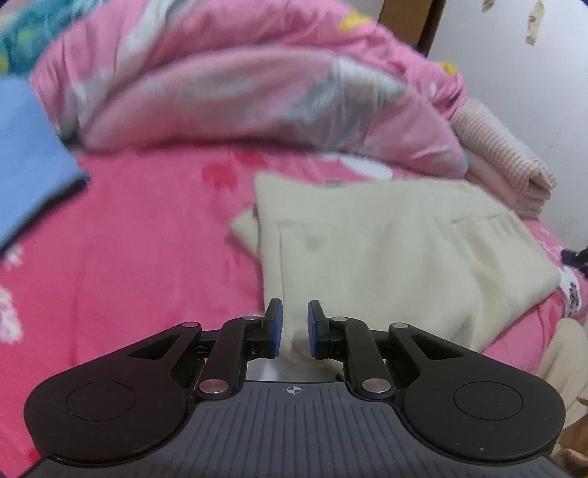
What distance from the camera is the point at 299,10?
32.6 cm

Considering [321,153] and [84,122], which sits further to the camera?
[321,153]

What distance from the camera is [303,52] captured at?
0.356 metres

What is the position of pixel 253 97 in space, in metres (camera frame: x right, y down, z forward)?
(-0.061, -0.212, 0.359)

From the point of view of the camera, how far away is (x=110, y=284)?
179mm

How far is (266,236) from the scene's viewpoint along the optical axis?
8.56 inches

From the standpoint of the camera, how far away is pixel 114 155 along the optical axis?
1.029 feet

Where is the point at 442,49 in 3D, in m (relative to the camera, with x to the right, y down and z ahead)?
(1.105, -1.455, 1.454)

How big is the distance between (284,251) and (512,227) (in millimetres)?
399

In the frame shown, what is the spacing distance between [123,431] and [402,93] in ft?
1.803

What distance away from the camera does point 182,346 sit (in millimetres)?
74

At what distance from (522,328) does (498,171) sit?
431 millimetres

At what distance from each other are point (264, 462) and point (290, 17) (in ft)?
1.615

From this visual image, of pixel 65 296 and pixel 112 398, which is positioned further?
pixel 65 296

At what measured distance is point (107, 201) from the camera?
9.71 inches

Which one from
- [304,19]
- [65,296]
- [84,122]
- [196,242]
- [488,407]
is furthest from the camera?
[304,19]

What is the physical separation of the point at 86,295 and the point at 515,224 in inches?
22.67

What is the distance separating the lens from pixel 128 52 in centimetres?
24.8

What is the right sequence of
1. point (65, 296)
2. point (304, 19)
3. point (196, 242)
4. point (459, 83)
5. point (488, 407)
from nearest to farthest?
point (488, 407) < point (65, 296) < point (196, 242) < point (304, 19) < point (459, 83)

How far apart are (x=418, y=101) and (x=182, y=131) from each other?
422 millimetres

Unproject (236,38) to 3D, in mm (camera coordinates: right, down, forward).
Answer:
(-86, -303, 319)

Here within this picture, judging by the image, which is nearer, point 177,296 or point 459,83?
point 177,296

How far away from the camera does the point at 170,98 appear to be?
30.7 centimetres
